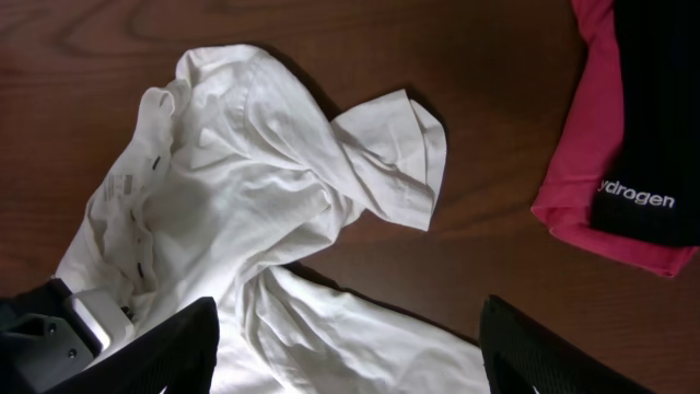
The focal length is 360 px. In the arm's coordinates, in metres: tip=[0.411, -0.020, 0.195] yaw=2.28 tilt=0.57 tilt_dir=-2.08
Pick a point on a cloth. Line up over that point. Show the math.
Cloth: pixel (242, 180)
Going straight down, the gripper lands at: (401, 263)
Offset right in the image ≈ -0.145 m
Offset up in the image ≈ 0.072 m
Image right, in the arm's axes = (cos(yaw), sin(yaw)) = (cos(2.28), sin(2.28)) = (-0.651, 0.759)
Image up, in the arm's axes = (-sin(yaw), cos(yaw)) = (-0.759, -0.651)
Move = offset right × image right + offset up × image up = -0.145 × (-0.651, 0.759) + 0.072 × (-0.759, -0.651) = (0.040, -0.157) m
Goal = tip + move = (0.411, -0.020) + (0.040, -0.157) = (0.451, -0.177) m
Length of the move = √(0.040² + (-0.157)²) = 0.162 m
Already lined up (within 0.02 m)? 0.162 ≥ 0.02, so no
